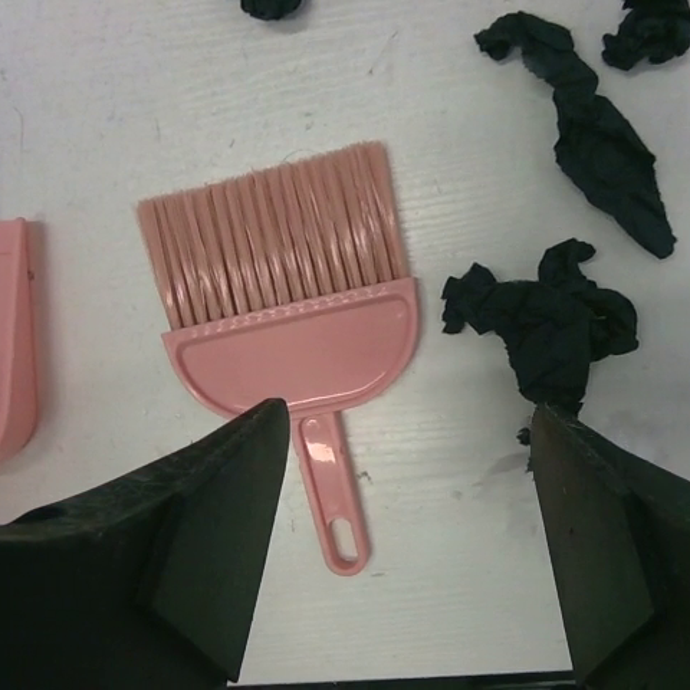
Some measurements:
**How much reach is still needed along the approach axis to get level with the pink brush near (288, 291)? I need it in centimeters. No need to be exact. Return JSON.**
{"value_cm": 10}

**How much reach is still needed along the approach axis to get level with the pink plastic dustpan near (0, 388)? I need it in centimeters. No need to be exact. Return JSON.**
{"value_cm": 8}

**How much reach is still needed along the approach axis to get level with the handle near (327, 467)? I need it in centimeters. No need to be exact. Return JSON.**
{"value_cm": 5}

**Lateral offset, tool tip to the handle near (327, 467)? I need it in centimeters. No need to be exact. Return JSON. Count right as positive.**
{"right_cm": -4}

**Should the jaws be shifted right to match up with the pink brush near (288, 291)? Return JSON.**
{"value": false}

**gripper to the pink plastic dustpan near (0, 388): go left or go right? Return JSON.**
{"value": "left"}

